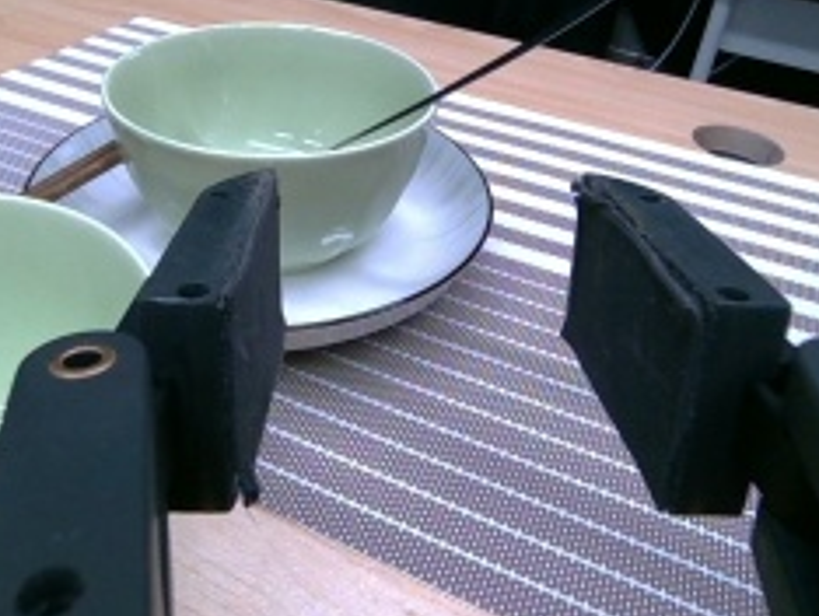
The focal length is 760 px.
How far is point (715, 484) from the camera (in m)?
0.077
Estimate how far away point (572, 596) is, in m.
0.197
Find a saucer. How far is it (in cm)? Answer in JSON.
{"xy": [358, 292], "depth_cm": 28.3}
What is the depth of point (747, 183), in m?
0.389
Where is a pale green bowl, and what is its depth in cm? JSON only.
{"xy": [236, 99], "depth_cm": 33.3}
